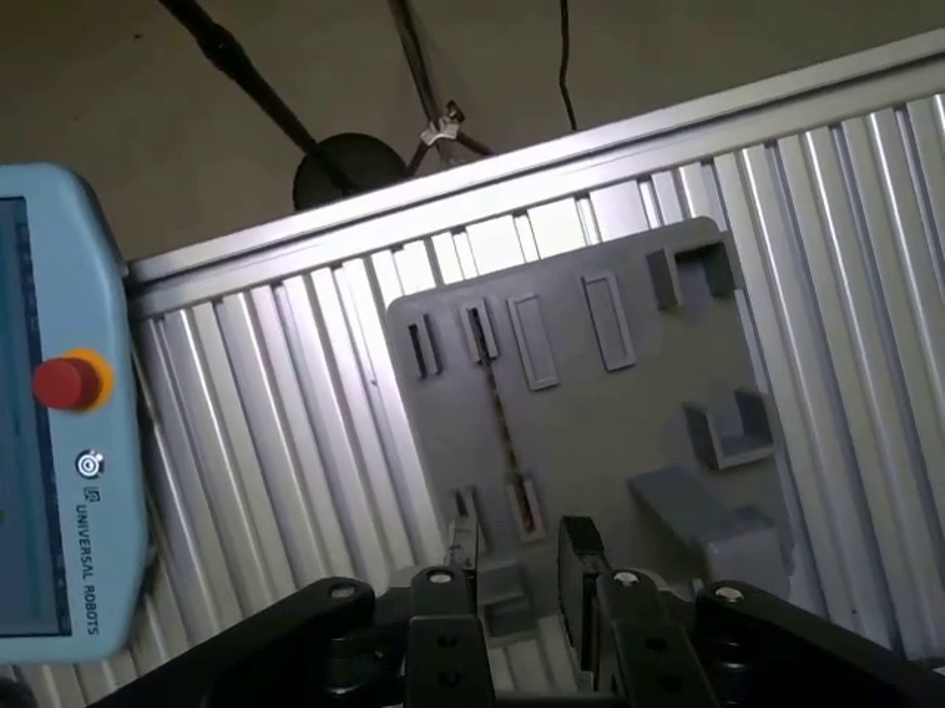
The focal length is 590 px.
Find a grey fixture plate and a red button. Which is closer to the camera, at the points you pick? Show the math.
Grey fixture plate: at (619, 427), depth ~ 35.6 cm
Red button: at (64, 384), depth ~ 31.2 cm
Compare the depths: 31.2 < 35.6
Closer: red button
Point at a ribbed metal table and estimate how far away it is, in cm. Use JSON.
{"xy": [296, 427], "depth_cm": 37.0}
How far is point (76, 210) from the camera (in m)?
0.324
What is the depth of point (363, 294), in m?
0.365
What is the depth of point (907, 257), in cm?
35.4
